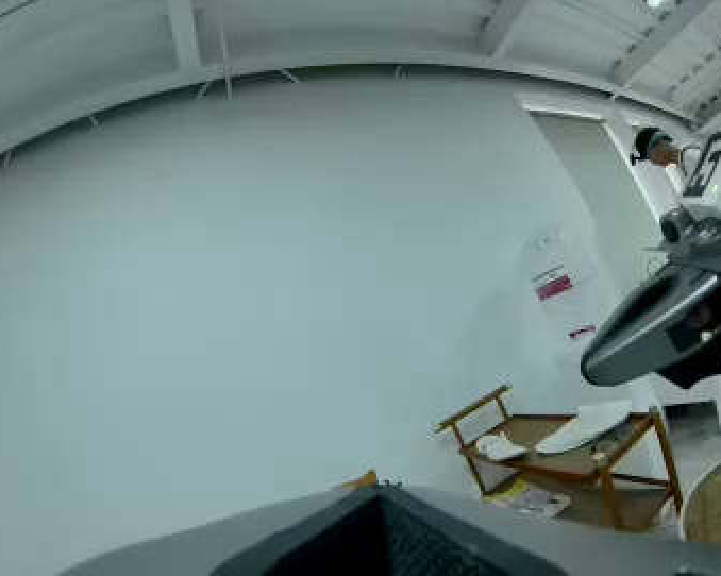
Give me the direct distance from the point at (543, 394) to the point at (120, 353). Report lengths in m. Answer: 1.89 meters
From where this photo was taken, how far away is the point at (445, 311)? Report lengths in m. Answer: 1.43 meters
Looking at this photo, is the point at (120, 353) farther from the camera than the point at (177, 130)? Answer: No
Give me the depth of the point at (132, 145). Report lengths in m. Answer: 1.47 meters
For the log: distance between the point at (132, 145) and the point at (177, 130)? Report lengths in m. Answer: 0.25 meters
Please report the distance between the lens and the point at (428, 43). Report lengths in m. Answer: 1.90 meters
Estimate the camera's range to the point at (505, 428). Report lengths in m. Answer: 1.12 meters
